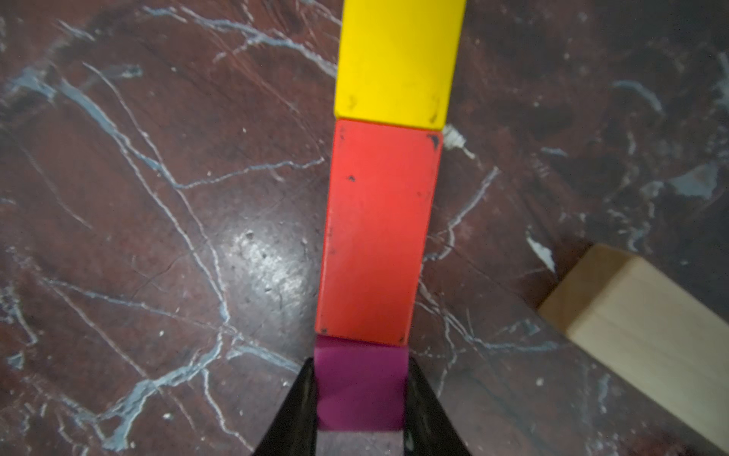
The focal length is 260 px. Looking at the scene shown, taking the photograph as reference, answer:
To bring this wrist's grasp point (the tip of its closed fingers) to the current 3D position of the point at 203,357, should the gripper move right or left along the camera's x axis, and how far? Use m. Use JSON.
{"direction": "left", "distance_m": 0.062}

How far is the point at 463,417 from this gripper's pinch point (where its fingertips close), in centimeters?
4.6

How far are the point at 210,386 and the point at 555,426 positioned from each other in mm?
138

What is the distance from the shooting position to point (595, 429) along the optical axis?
0.099 metres

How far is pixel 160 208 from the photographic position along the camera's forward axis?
9.1cm

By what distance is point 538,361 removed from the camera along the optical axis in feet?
0.311

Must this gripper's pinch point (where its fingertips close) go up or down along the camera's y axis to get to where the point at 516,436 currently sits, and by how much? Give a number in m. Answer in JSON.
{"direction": "down", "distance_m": 0.028}

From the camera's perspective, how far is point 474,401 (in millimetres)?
99

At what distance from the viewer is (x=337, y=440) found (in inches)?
4.16

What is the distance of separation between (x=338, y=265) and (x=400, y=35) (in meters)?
0.059

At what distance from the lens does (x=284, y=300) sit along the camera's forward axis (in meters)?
0.095

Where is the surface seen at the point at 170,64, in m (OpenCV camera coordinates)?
(-0.060, -0.047, 0.082)

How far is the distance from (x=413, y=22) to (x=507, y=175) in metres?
0.051

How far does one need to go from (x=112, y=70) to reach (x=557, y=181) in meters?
0.148

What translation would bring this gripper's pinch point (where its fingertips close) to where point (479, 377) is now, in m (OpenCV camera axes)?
(0.045, 0.004, 0.002)

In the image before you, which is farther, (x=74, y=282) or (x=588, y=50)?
(x=74, y=282)

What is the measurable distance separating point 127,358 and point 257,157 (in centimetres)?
9.4

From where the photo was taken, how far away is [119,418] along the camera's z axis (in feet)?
0.358

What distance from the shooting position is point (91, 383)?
0.349 feet

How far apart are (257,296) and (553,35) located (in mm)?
124

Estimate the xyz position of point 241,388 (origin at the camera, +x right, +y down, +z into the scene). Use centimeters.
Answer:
(-4.7, 6.2, 10.3)

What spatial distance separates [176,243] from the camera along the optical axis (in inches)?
3.66

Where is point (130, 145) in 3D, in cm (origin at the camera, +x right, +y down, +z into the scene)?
(-7.8, -2.5, 8.7)

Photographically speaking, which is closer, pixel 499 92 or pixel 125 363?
pixel 499 92
